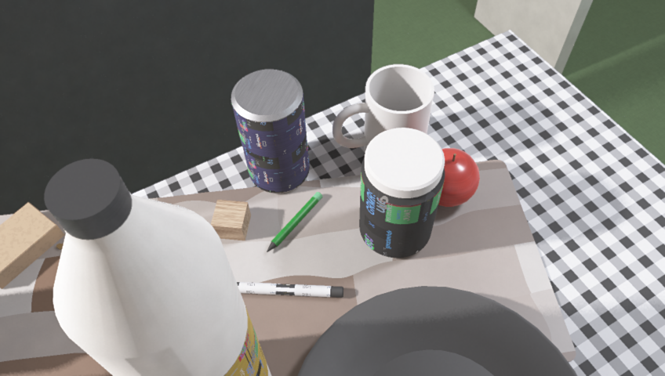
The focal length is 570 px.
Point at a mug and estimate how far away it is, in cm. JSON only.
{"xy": [392, 95], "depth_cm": 61.1}
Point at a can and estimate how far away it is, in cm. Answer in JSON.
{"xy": [272, 129], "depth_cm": 51.2}
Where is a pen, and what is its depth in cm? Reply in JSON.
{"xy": [295, 221], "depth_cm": 57.2}
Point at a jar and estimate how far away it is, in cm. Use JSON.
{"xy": [400, 191], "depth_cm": 46.0}
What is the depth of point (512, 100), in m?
0.67
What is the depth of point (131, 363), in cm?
27.5
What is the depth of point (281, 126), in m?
0.51
